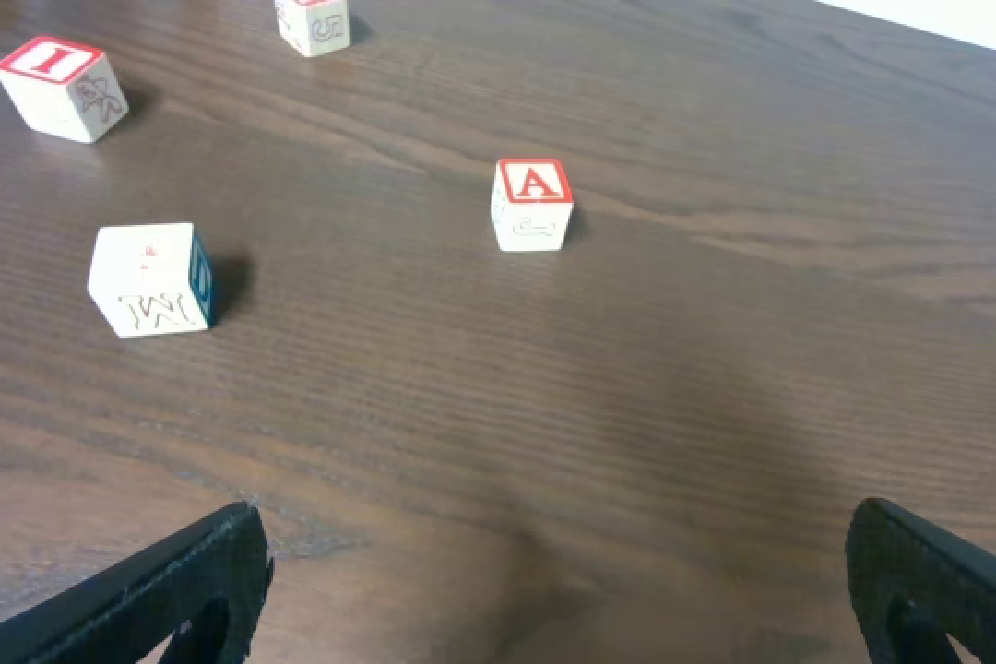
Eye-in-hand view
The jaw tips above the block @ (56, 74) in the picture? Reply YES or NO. NO
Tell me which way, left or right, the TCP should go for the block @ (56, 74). Left
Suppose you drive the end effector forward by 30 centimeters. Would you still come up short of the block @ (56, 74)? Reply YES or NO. NO
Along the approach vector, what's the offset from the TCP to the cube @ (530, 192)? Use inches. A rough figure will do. Approx. 7 inches
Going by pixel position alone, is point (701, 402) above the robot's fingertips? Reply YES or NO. YES
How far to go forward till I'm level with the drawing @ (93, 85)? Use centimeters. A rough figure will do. Approx. 21 centimeters
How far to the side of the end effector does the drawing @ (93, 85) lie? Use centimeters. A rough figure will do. 20 centimeters to the left
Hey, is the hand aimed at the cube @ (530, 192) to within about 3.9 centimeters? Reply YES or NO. YES
